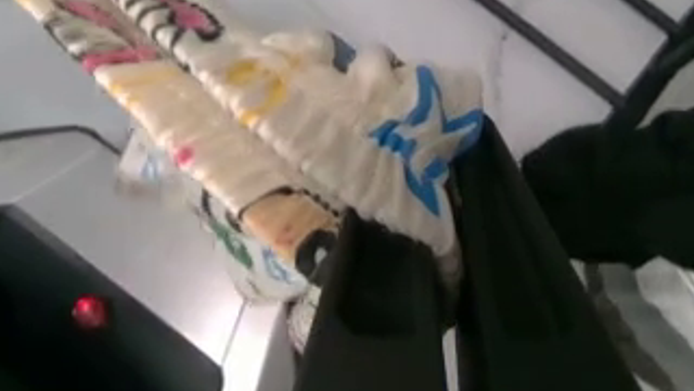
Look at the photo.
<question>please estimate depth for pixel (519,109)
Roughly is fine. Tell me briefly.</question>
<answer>The z-distance from the camera to pixel (519,109) is 94cm.</answer>
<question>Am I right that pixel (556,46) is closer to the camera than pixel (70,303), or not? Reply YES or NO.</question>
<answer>NO</answer>
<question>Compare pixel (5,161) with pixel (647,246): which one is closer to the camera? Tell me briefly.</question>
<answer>Of pixel (5,161) and pixel (647,246), nearest the camera position is pixel (647,246).</answer>
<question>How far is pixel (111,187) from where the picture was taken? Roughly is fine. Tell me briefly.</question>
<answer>From where the picture was taken, pixel (111,187) is about 64cm away.</answer>
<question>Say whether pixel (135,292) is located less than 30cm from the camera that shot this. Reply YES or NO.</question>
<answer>NO</answer>
